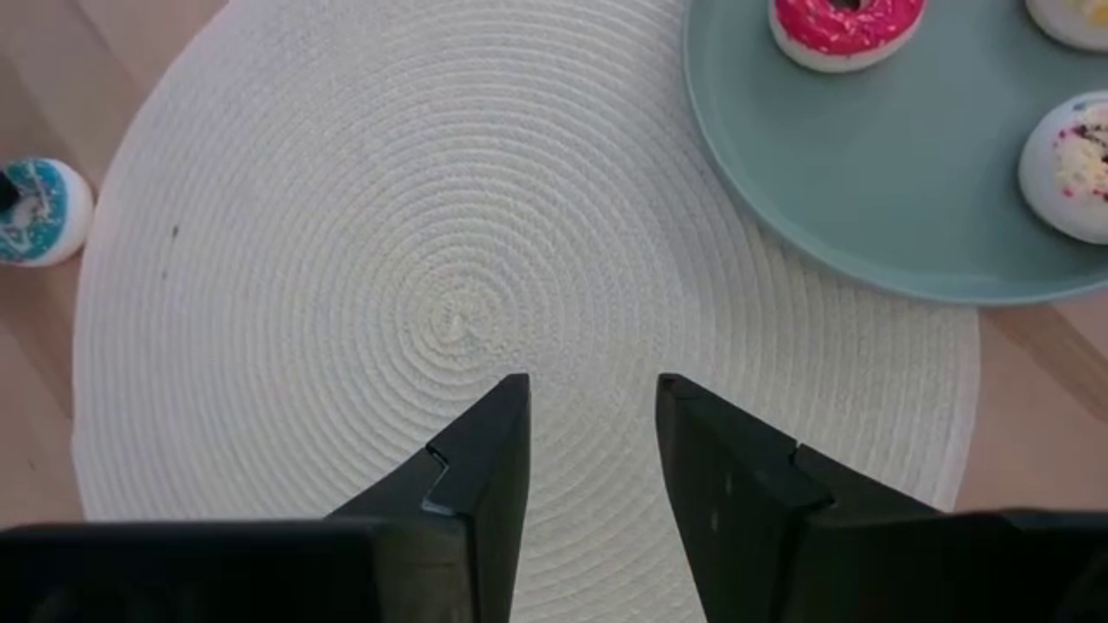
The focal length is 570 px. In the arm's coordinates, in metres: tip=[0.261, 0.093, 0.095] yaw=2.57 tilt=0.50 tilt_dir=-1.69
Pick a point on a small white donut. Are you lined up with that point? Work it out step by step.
Small white donut: at (1063, 163)
Going straight down, the gripper lands at: (643, 381)
Error right in the image ~ 0.134 m
Error up in the image ~ 0.072 m
Image right, in the arm's axes = (cos(yaw), sin(yaw)) = (cos(2.57), sin(2.57)) = (-0.841, 0.541)
Image up, in the arm's axes = (-sin(yaw), cos(yaw)) = (-0.541, -0.841)
Move = error right * image right + error up * image up = 0.134 * (-0.841, 0.541) + 0.072 * (-0.541, -0.841) = (-0.152, 0.012) m
New position = tip + move = (0.261, 0.093) + (-0.152, 0.012) = (0.109, 0.105) m
Length of the move = sqrt((-0.152)**2 + 0.012**2) = 0.152 m
Lined up (within 0.02 m)? 0.152 >= 0.02, so no
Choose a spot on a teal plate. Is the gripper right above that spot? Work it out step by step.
Teal plate: at (868, 156)
Going straight down, the gripper lands at: (643, 381)
Error right in the image ~ 0.081 m
Error up in the image ~ 0.082 m
Image right, in the arm's axes = (cos(yaw), sin(yaw)) = (cos(2.57), sin(2.57)) = (-0.841, 0.541)
Image up, in the arm's axes = (-sin(yaw), cos(yaw)) = (-0.541, -0.841)
Move = error right * image right + error up * image up = 0.081 * (-0.841, 0.541) + 0.082 * (-0.541, -0.841) = (-0.112, -0.025) m
New position = tip + move = (0.261, 0.093) + (-0.112, -0.025) = (0.149, 0.068) m
Length of the move = sqrt((-0.112)**2 + (-0.025)**2) = 0.115 m
Lined up (within 0.02 m)? 0.115 >= 0.02, so no
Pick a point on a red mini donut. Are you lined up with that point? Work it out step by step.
Red mini donut: at (837, 37)
Going straight down, the gripper lands at: (643, 381)
Error right in the image ~ 0.067 m
Error up in the image ~ 0.118 m
Image right, in the arm's axes = (cos(yaw), sin(yaw)) = (cos(2.57), sin(2.57)) = (-0.841, 0.541)
Image up, in the arm's axes = (-sin(yaw), cos(yaw)) = (-0.541, -0.841)
Move = error right * image right + error up * image up = 0.067 * (-0.841, 0.541) + 0.118 * (-0.541, -0.841) = (-0.120, -0.063) m
New position = tip + move = (0.261, 0.093) + (-0.120, -0.063) = (0.141, 0.030) m
Length of the move = sqrt((-0.120)**2 + (-0.063)**2) = 0.136 m
Lined up (within 0.02 m)? 0.136 >= 0.02, so no
